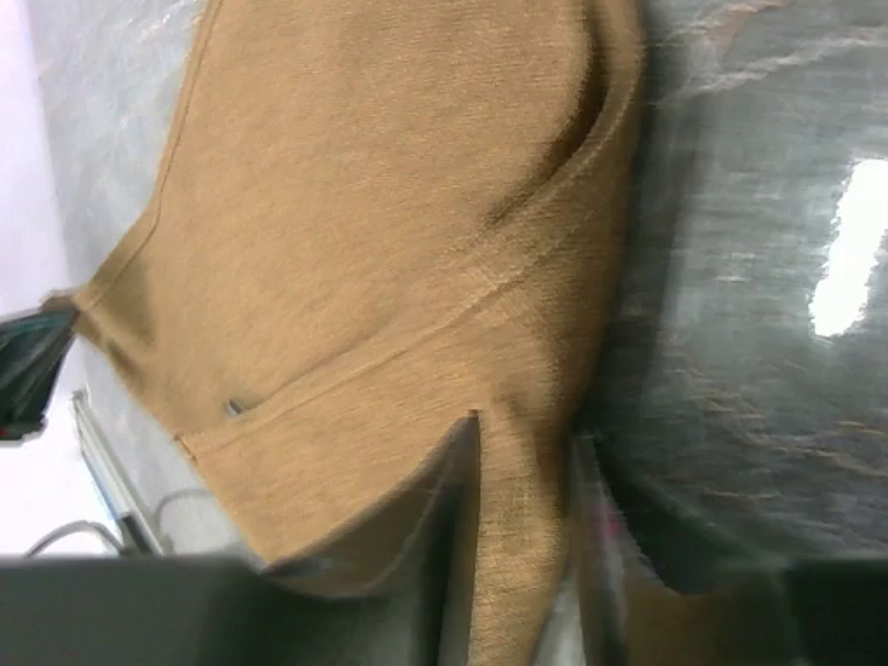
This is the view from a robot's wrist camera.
Operator question: is the napkin located at (x=382, y=182) to the gripper's left in this view? True or false?
True

If the gripper moves 10 cm in the direction it points, is it still short of the napkin located at (x=382, y=182), or not? True or false?
False

